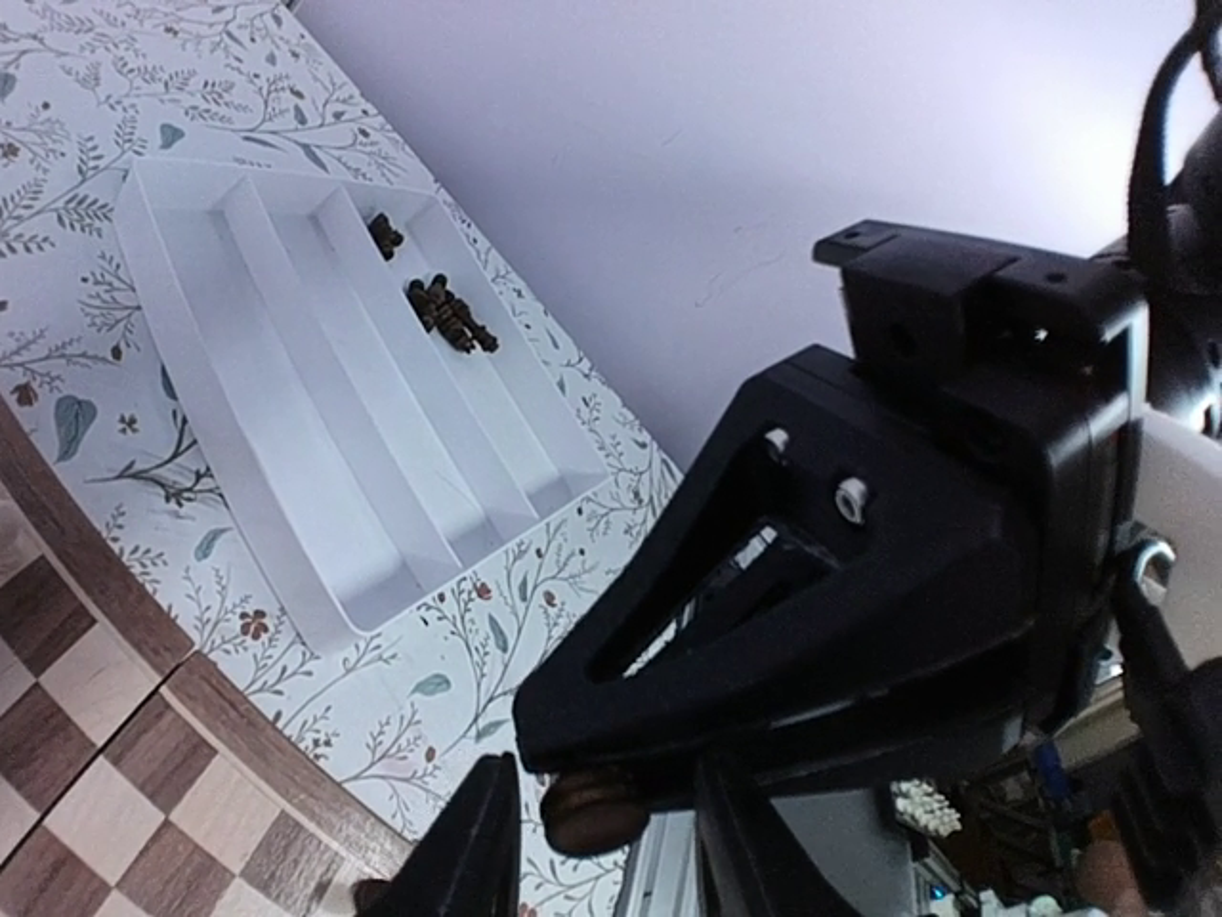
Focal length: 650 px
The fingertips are 0.182 m off the work surface.
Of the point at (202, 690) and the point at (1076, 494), the point at (202, 690) is lower.
